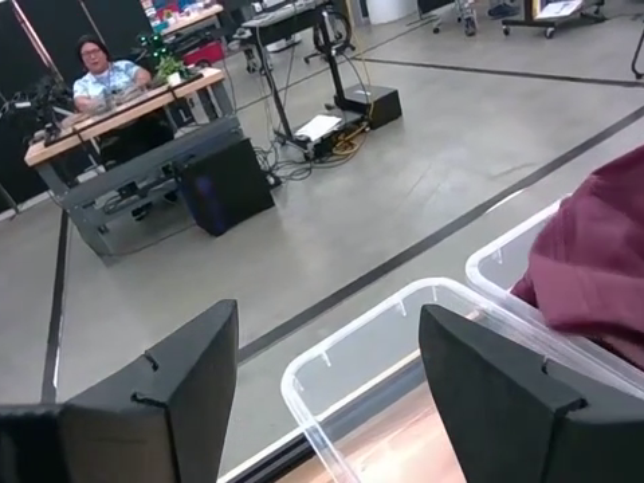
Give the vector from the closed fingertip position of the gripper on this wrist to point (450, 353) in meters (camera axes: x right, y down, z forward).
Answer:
(0.023, 0.003, -0.019)

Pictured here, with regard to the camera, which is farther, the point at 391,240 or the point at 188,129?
the point at 188,129

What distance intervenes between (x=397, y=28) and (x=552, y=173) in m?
3.810

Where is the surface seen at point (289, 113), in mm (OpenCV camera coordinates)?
(-287, -1100, 3732)

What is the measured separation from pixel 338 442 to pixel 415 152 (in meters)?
2.511

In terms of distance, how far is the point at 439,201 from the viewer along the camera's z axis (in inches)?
89.84

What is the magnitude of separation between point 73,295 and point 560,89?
338.2cm

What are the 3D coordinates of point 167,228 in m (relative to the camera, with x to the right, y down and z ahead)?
(-1.081, -0.088, 2.964)

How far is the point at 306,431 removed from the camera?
33.7 centimetres

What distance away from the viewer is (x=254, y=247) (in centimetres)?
245.1

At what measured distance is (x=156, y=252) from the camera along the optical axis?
2746mm

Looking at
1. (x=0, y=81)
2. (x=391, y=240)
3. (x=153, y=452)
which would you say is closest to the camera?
(x=153, y=452)

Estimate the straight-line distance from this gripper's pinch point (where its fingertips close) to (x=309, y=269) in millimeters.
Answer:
2038

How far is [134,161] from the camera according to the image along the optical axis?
2560 millimetres

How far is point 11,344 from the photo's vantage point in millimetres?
2394

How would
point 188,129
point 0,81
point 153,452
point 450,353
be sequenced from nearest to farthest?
point 153,452 < point 450,353 < point 188,129 < point 0,81

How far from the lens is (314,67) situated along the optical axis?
14.778 ft

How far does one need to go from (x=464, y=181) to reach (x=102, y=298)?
216.1 centimetres

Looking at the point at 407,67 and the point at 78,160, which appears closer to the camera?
the point at 78,160

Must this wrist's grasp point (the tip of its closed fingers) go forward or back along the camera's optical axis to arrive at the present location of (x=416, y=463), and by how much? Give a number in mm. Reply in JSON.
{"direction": "forward", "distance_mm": 316}

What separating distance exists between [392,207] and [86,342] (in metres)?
1.773

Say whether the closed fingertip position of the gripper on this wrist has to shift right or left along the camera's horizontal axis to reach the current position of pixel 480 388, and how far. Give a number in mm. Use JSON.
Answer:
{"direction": "right", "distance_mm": 25}

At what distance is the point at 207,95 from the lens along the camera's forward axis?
2.862 m

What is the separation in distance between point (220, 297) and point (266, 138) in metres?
1.713

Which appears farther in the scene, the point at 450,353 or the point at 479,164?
the point at 479,164

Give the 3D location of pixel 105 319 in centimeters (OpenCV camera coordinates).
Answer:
(-119.0, 43.1, 230.2)

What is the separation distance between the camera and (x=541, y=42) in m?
3.646
